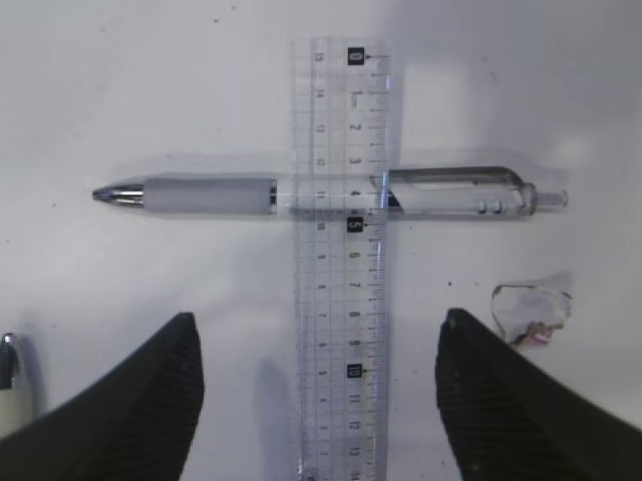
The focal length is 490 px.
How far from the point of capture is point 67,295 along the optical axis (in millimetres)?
161

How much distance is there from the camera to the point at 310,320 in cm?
16.5

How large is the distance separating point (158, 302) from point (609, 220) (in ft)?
0.508

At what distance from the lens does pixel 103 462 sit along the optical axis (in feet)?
0.227

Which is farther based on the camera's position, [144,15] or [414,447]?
[414,447]

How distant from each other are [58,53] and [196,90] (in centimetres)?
4.3

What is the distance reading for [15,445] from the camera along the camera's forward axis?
68mm

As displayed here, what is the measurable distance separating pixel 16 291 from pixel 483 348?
0.473ft

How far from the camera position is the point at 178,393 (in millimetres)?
101

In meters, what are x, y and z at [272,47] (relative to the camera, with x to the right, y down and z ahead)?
(-0.016, -0.055, 0.156)

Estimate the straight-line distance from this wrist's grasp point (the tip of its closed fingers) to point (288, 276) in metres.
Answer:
0.045

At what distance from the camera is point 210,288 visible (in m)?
0.163

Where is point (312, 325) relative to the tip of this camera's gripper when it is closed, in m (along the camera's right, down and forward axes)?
(-0.002, 0.010, 0.044)

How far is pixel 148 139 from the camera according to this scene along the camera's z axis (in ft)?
0.515

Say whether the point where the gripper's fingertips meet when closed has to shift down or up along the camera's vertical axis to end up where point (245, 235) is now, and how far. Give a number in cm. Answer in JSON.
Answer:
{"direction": "up", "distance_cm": 2.1}

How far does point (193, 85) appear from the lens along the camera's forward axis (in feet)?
0.512

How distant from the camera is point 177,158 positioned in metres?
0.158

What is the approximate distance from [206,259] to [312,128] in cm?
5.5

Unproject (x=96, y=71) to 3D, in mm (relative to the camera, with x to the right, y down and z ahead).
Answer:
(-70, -46, 154)

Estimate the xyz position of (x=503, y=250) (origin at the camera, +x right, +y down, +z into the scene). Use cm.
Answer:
(6.2, 1.0, 16.9)

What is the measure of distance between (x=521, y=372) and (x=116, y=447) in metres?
0.067

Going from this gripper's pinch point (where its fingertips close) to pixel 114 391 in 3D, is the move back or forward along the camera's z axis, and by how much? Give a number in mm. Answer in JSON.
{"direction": "back", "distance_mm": 38}
